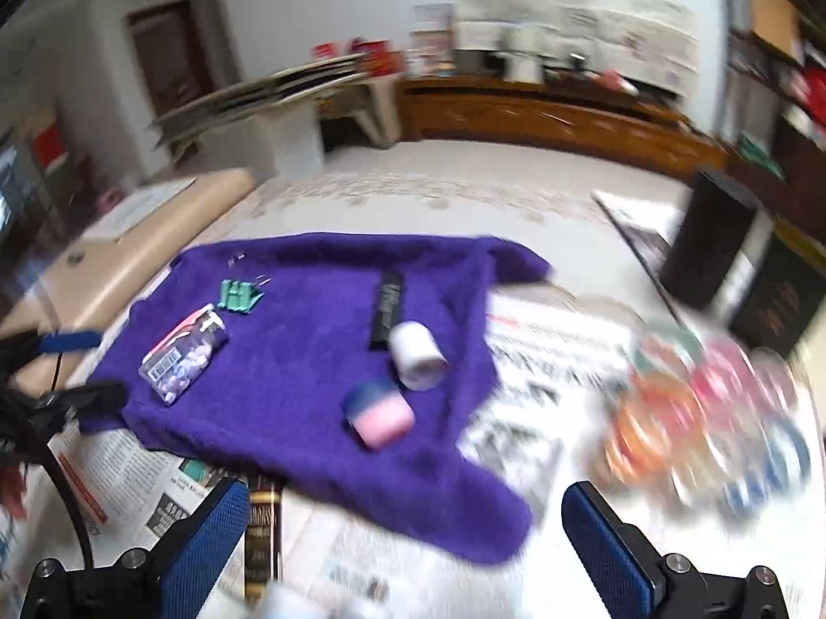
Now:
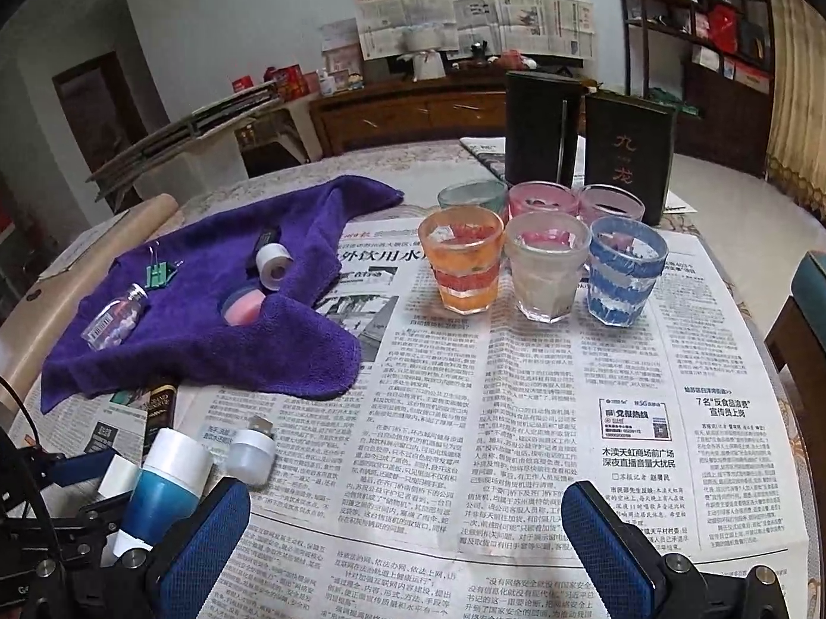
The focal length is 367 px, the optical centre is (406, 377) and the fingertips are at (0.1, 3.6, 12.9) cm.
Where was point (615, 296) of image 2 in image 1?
[752, 490]
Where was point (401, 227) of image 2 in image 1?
[554, 323]
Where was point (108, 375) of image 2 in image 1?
[179, 440]
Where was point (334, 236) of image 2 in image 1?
[484, 323]
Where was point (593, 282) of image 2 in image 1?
[742, 478]
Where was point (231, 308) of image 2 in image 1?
[363, 416]
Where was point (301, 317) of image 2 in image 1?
[478, 486]
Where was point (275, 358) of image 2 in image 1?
[438, 517]
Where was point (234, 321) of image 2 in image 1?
[370, 439]
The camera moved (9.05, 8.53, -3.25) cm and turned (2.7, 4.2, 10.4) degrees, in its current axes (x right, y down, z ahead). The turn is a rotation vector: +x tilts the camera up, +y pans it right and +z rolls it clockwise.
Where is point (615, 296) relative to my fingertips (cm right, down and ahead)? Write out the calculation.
In image 1: (752, 490)
Lens distortion: too large to triangulate
Depth by eye ~ 17.7 cm
Right of the camera ~ 11.6 cm
Down from the camera ~ -4.5 cm
Offset = (right, down, depth) - fingertips = (11.6, -4.5, 17.7) - (0.1, 3.6, 12.9) = (11.5, -8.1, 4.8) cm
Between the fingers? no
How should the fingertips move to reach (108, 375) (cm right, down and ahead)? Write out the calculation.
In image 1: (179, 440)
Lens distortion: too large to triangulate
Depth by eye ~ 22.9 cm
Right of the camera ~ -24.6 cm
Down from the camera ~ -0.2 cm
Offset = (right, down, depth) - fingertips = (-24.6, -0.2, 22.9) - (0.1, 3.6, 12.9) = (-24.7, -3.8, 10.0) cm
Between the fingers? no
